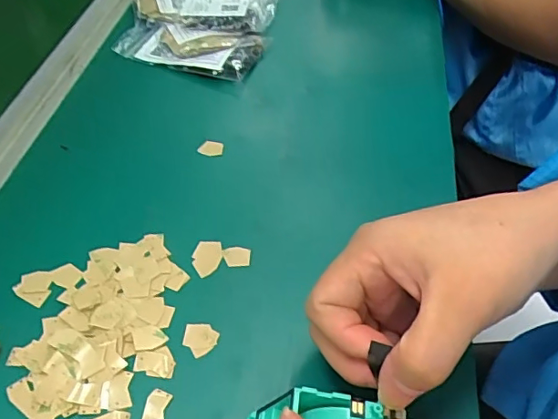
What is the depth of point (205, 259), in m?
0.312
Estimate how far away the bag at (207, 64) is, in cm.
44.2
